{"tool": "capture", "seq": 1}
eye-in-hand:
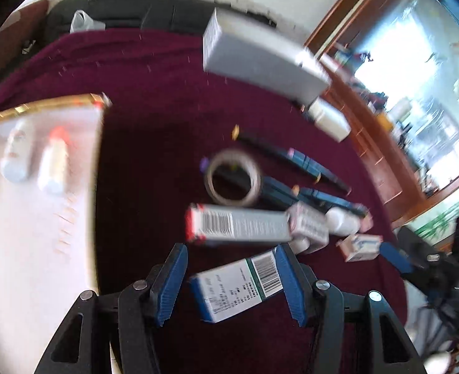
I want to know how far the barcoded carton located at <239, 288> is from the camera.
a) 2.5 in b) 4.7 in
b)
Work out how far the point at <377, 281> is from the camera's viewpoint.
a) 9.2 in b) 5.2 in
a)
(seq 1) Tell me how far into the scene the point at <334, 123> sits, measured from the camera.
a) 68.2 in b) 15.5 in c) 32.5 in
b)
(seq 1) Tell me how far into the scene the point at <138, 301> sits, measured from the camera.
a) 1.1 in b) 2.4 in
b)
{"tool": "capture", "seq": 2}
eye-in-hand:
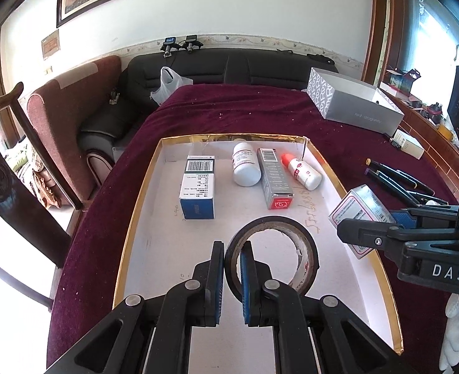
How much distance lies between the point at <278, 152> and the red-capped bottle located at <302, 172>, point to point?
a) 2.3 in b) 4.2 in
a)
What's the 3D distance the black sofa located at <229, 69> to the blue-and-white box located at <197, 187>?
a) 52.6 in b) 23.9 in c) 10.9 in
a)
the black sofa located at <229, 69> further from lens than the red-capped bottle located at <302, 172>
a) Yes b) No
a)
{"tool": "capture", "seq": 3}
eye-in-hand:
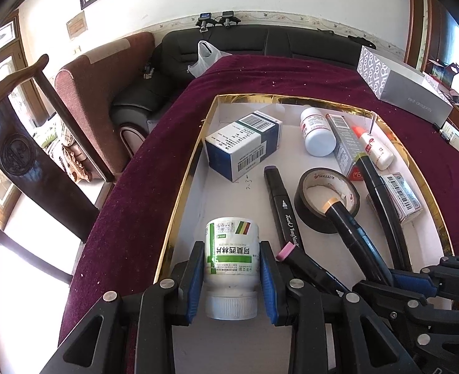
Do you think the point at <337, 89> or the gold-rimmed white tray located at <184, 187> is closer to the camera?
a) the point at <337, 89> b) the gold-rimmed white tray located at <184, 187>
b)
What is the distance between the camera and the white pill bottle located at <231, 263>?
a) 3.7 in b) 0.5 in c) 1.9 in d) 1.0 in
a)
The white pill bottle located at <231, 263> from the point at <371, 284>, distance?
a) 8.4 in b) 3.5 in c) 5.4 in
b)
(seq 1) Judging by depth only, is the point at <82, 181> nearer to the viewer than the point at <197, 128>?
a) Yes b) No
a)
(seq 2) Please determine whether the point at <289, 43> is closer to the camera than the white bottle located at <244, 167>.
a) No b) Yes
a)
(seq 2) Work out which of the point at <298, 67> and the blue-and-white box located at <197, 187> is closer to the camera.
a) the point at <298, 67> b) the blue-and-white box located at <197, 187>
b)
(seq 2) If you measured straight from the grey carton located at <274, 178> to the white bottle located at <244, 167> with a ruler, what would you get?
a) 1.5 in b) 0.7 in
a)
